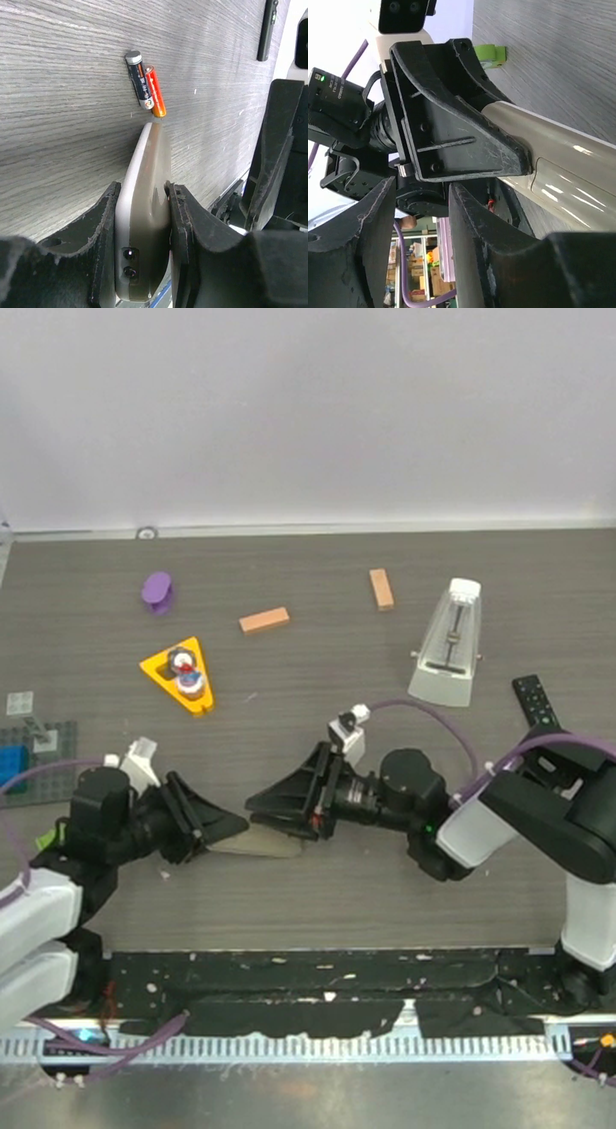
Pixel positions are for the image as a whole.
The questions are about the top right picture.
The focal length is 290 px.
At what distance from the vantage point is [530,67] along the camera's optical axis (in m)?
0.291

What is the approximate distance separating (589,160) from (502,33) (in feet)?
0.911

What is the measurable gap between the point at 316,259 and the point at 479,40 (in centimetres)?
48.6

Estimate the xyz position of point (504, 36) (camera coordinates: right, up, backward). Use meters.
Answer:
(0.051, 0.143, -0.358)

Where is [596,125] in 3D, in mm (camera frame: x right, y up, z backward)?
(85, 18, -195)

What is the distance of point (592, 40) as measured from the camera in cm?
19.3

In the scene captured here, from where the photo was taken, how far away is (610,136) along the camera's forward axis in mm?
184

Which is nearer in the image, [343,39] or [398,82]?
[398,82]

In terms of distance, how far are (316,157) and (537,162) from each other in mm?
315

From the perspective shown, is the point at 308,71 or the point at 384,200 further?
the point at 308,71

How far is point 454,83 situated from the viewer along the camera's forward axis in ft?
0.736

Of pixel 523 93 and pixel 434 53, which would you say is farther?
pixel 523 93

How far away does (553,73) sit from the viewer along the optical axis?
0.808ft

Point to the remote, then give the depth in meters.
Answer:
(596, 186), 0.134 meters

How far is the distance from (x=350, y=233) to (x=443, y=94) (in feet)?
0.422

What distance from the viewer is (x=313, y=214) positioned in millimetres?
383

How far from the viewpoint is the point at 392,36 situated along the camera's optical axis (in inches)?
8.88

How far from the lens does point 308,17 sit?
511 millimetres
